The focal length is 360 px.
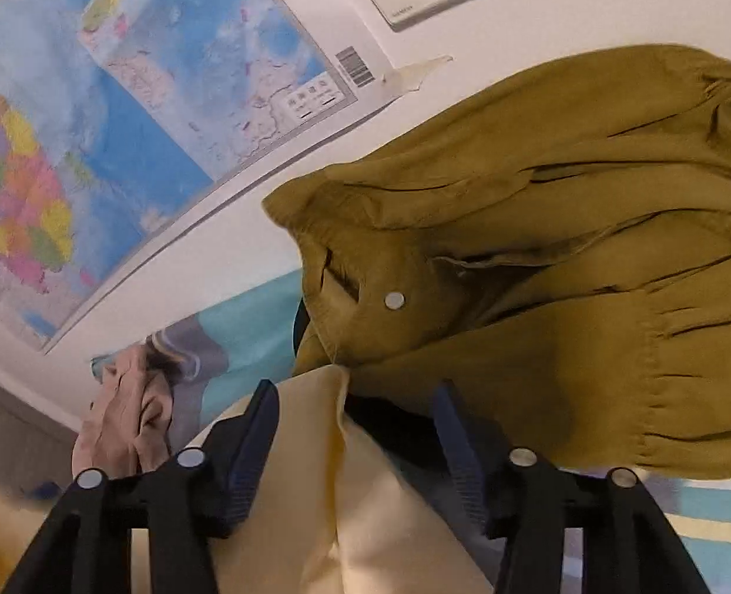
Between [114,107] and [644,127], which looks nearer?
[644,127]

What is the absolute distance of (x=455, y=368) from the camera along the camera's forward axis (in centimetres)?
17.1

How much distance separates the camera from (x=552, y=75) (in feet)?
0.50

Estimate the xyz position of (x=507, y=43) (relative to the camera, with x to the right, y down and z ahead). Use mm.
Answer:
(88, -154, 166)

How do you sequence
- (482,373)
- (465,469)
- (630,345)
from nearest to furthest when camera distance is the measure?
1. (465,469)
2. (630,345)
3. (482,373)

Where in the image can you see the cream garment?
[353, 533]

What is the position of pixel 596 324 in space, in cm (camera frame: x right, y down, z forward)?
(10.0, 1.2, 13.3)

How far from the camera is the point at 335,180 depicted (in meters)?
0.21

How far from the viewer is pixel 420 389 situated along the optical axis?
0.18 m

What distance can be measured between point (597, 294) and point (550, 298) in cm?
2.3

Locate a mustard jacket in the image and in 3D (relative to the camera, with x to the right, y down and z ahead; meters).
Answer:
[588, 268], at (0.100, -0.013, 0.139)

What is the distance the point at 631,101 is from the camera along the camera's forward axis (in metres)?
0.13

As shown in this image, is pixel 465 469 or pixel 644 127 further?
pixel 644 127

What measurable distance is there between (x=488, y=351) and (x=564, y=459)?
0.210 feet

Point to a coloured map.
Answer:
(59, 122)

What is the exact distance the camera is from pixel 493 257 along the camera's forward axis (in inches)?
6.81

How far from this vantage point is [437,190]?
189 millimetres

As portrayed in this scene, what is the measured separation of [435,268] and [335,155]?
0.11m

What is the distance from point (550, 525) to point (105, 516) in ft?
0.30

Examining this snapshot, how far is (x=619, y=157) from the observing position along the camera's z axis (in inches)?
5.22
